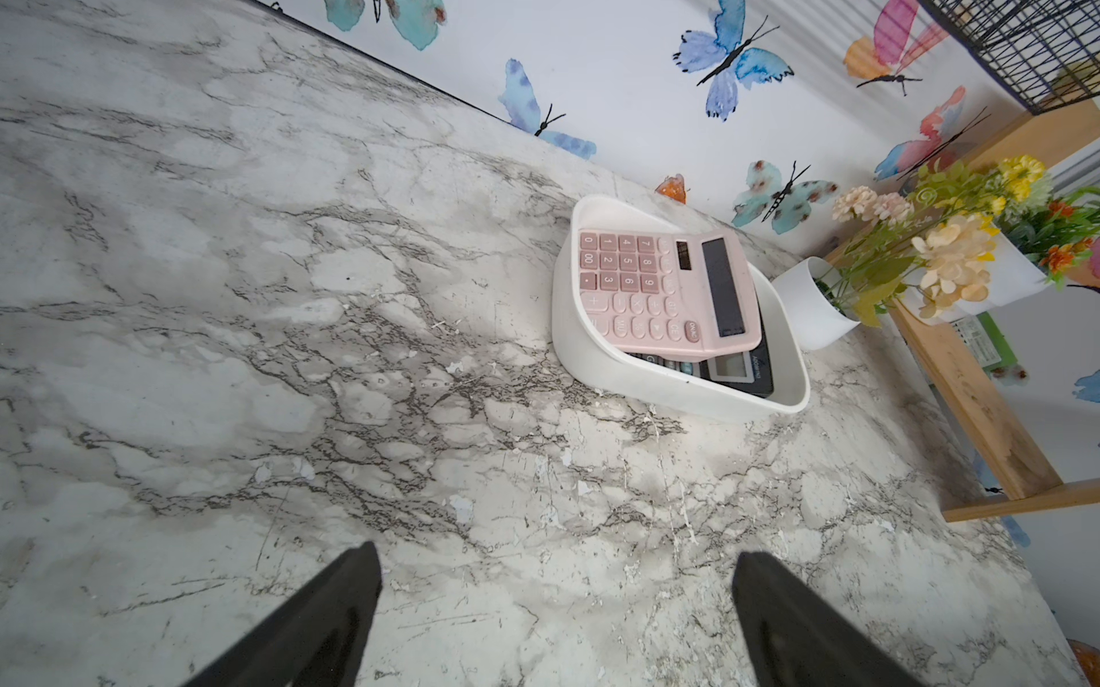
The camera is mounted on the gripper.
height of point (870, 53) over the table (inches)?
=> 8.5
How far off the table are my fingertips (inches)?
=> 6.0
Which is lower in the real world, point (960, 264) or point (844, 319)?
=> point (844, 319)
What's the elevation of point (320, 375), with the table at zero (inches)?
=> 0.0
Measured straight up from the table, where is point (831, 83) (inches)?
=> 7.0
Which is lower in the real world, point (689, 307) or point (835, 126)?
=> point (689, 307)
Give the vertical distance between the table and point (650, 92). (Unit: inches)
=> 3.3
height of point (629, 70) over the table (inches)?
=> 3.6
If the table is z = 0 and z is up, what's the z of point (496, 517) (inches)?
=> 0.0
